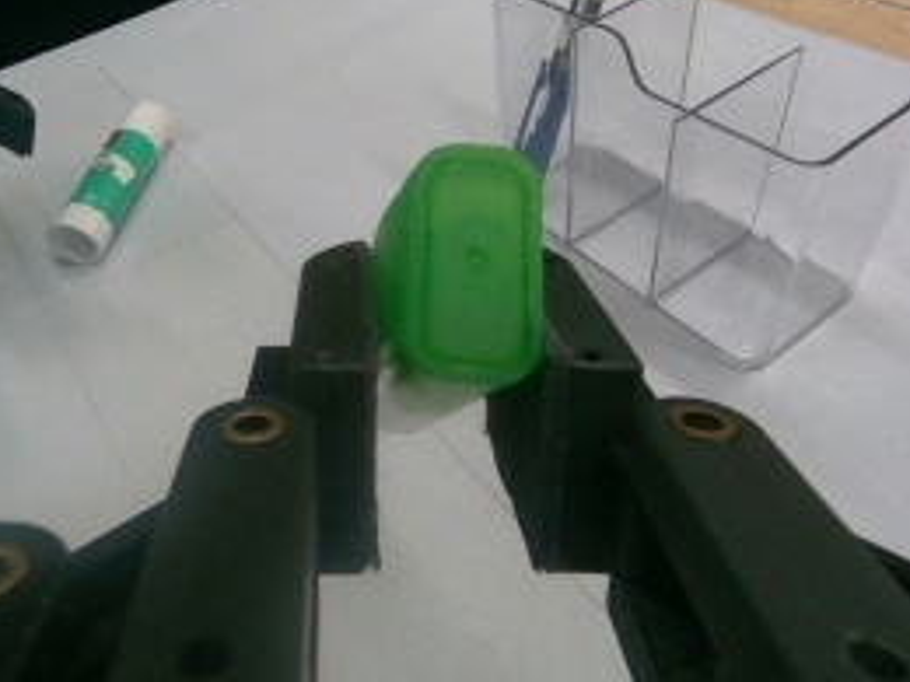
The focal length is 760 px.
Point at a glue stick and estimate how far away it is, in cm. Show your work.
Pixel: (110, 187)
Opposite edges: (88, 168), (135, 199)
Size in pixels = √((135 - 88)² + (199 - 168)²) = 56 px
Physical size ≈ 2.5 cm
Distance = focal length × physical size / size in pixels = 760 × 2.5 / 56 = 33.9 cm
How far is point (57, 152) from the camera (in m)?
0.42
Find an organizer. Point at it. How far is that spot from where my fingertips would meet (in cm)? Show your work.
Where the fingertips would meet: pixel (422, 305), depth ≈ 11.2 cm
Organizer: pixel (754, 82), depth ≈ 23.3 cm
Ahead = object depth - fingertip depth = 23.3 - 11.2 = 12.1 cm
Right of the fingertips ≈ 11.2 cm
Down from the fingertips ≈ -6.2 cm
Distance = √(ahead² + right² + down²) = √(12.1² + 11.2² + (-6.2)²) = 17.6 cm
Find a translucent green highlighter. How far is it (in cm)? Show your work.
Pixel: (460, 246)
Opposite edges: (458, 145), (458, 382)
Size in pixels = 382 - 145 = 237 px
Physical size ≈ 2.7 cm
Distance = focal length × physical size / size in pixels = 760 × 2.7 / 237 = 8.7 cm
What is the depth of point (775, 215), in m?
0.21
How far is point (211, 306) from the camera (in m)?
0.32
